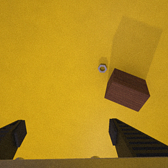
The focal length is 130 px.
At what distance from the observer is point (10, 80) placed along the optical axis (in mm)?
352

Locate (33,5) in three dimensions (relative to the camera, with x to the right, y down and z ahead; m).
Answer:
(-0.092, -0.144, 0.243)

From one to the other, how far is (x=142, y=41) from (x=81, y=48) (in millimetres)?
109

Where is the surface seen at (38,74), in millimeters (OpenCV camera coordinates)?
(-108, -23, 319)

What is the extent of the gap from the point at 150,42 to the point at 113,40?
0.061 m

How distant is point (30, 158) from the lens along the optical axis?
0.536 m

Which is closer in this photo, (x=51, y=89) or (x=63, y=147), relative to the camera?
(x=51, y=89)

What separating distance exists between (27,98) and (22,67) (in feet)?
0.312

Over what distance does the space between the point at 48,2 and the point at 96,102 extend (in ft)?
0.734

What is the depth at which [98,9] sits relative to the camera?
223 mm

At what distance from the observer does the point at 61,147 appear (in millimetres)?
445

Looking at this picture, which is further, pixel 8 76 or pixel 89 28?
pixel 8 76

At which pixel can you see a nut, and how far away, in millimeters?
(101,70), 270 millimeters

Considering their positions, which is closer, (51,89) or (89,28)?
(89,28)

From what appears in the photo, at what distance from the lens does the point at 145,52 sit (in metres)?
0.238

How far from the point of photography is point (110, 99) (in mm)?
238

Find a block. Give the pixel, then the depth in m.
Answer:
(127, 90), 0.221 m

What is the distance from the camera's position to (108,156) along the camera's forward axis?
1.332 ft

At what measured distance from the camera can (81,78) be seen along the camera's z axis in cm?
29.7
